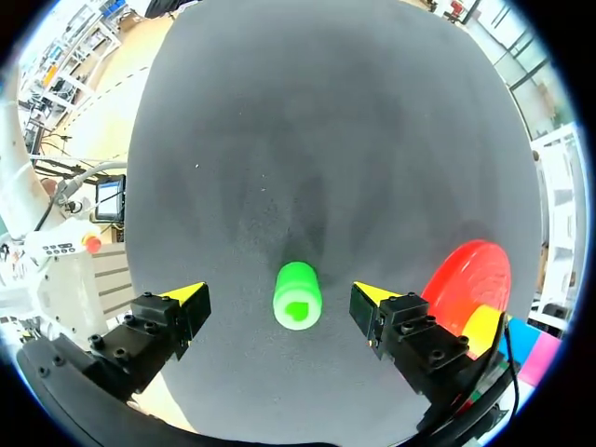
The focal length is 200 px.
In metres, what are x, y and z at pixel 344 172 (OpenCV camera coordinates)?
(0.041, -0.032, 0.134)

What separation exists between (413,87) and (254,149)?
17.0 centimetres

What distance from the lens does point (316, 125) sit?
138 mm

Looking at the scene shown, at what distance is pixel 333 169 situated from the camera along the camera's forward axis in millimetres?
135

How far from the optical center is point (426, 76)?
132mm

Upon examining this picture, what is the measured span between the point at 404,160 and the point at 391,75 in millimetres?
94

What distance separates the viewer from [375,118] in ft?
0.441

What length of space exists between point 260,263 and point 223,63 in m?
0.195

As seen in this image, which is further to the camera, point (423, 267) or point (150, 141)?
point (150, 141)

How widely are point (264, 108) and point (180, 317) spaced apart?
15.4 cm

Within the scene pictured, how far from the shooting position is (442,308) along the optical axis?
0.103 meters

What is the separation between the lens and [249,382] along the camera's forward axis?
0.131 meters

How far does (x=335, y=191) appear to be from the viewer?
0.441 feet

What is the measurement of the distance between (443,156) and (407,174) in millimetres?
51

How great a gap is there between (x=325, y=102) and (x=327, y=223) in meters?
0.097

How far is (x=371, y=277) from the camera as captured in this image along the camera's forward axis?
129mm

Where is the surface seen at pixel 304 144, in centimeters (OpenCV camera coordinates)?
(1.3, -5.4, 13.7)

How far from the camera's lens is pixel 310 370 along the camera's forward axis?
0.128 metres

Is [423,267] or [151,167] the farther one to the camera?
[151,167]

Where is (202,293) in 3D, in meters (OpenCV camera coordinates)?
(-0.048, 0.043, 0.098)
